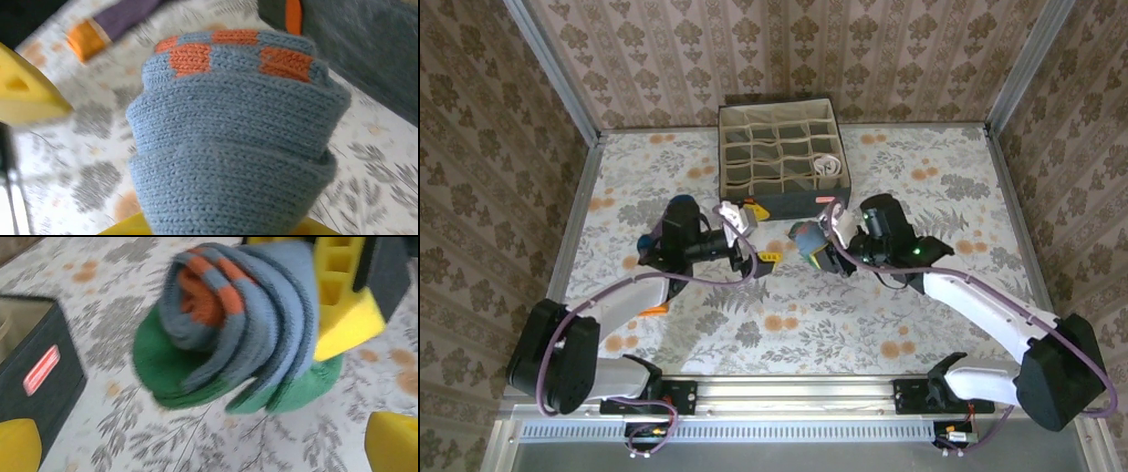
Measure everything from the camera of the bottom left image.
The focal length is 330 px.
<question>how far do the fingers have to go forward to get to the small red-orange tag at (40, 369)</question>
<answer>16.8 cm</answer>
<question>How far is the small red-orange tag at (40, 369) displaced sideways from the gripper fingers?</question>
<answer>left 13.5 cm</answer>
